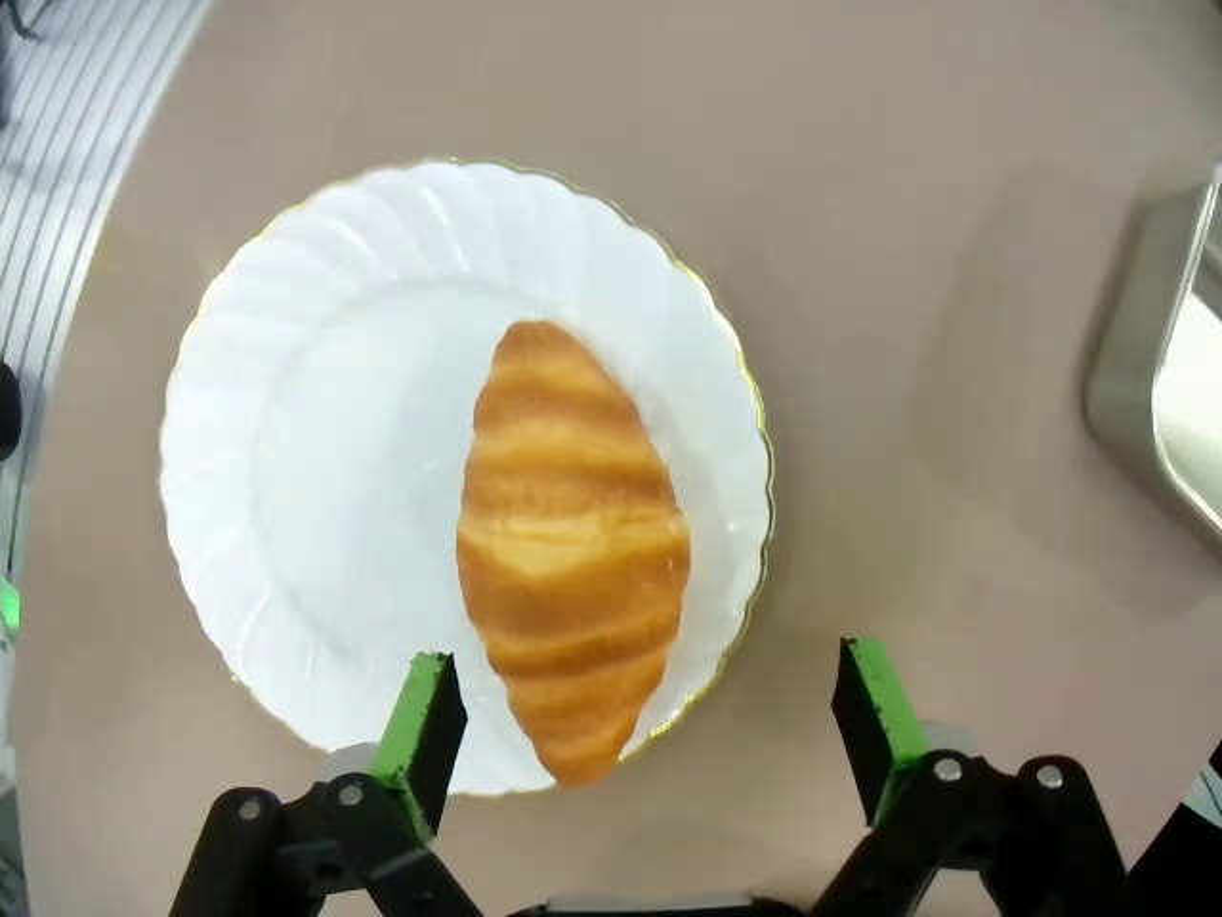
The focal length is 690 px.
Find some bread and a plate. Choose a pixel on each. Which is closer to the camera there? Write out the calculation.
Bread: pixel (575, 553), depth ≈ 18.4 cm
Plate: pixel (329, 377), depth ≈ 22.6 cm
Depths: 18.4 < 22.6
Closer to the camera: bread
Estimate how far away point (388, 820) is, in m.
0.087
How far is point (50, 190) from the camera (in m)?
0.373
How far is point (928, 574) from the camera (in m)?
0.229
